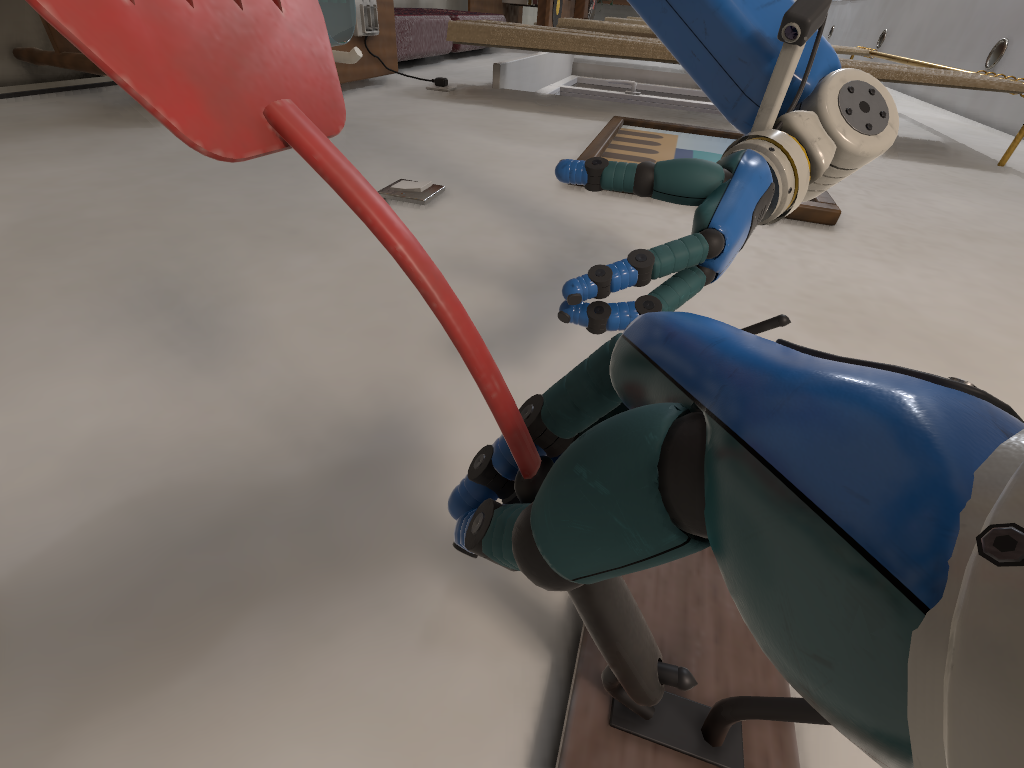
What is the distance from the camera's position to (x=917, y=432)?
0.06 metres

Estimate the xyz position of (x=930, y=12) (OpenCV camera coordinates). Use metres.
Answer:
(2.232, -1.981, 2.566)

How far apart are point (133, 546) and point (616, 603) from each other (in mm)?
284

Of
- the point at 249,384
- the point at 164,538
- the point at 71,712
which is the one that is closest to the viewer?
the point at 71,712

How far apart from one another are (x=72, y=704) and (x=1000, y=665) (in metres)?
0.33

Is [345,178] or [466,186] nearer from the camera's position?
[345,178]

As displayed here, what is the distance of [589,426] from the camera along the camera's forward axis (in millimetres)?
166

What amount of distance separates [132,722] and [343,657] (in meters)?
0.09

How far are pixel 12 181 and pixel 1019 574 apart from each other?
1109mm

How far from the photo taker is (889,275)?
66.8 centimetres

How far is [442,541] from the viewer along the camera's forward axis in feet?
0.98

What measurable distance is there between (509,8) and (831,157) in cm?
442.3

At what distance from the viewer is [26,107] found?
3.625 ft

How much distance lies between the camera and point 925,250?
754mm

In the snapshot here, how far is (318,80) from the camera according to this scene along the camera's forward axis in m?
0.12

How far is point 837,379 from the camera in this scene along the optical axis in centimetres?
6.7

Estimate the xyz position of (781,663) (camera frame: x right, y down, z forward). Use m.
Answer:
(0.035, 0.036, 0.062)

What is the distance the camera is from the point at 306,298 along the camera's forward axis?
20.39 inches

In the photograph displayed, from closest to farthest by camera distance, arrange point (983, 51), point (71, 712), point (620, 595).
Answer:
point (620, 595) → point (71, 712) → point (983, 51)

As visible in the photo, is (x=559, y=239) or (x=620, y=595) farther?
(x=559, y=239)

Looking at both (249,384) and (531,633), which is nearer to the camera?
(531,633)

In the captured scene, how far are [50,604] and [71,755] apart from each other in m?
0.09

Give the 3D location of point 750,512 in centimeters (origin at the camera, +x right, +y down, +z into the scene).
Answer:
(3.2, 1.7, 6.4)
